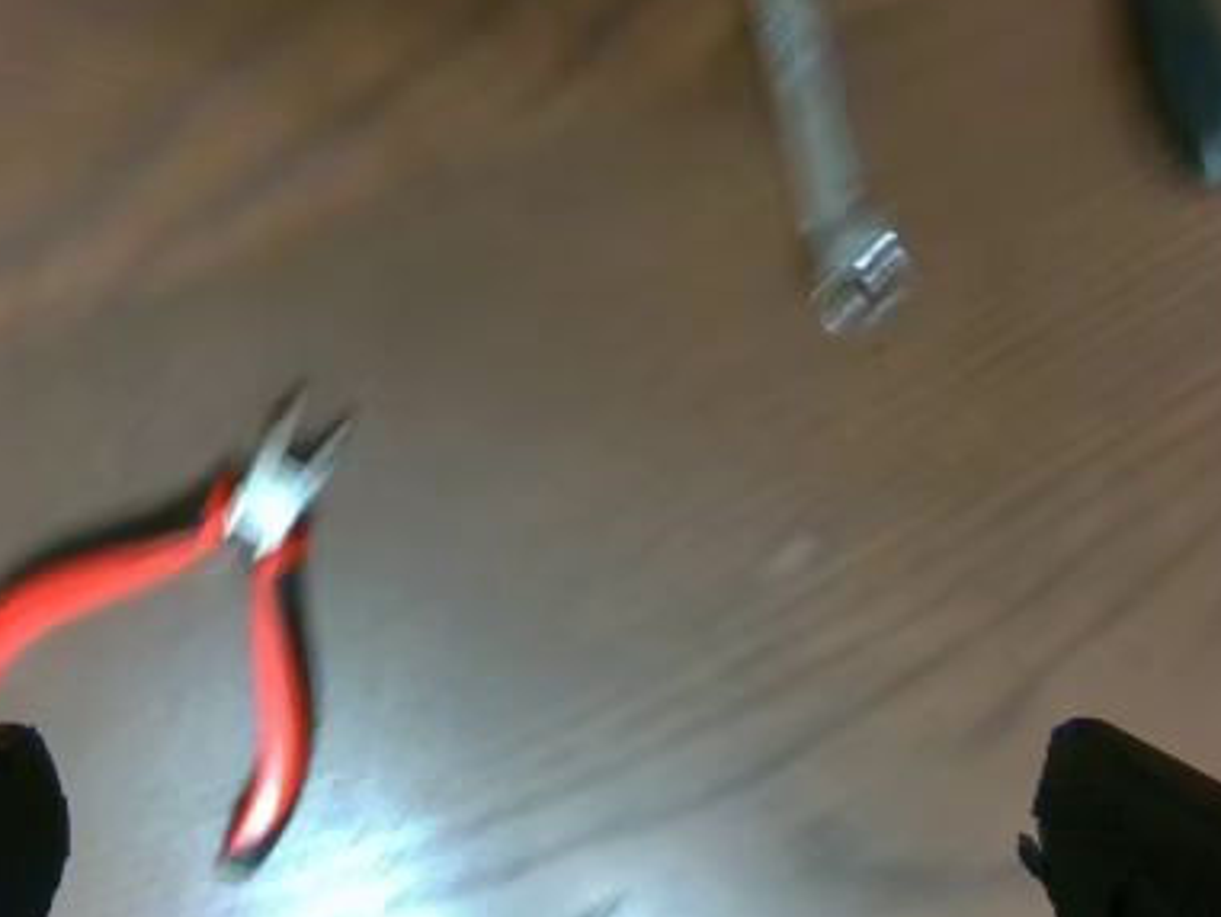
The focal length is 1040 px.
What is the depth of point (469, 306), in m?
0.238
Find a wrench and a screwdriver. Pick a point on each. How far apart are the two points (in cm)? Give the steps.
Wrench: pixel (847, 229), depth ≈ 24.0 cm
Screwdriver: pixel (1190, 49), depth ≈ 22.9 cm
Difference in the image plane ≈ 8.3 cm
Depth difference = 24.0 - 22.9 = 1.1 cm
Total distance = √(difference in the image plane² + depth difference²) = √(8.3² + 1.1²) = 8.4 cm
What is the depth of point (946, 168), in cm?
24.1
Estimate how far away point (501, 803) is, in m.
0.253
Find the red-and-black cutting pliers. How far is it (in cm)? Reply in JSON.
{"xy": [251, 508], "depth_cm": 24.1}
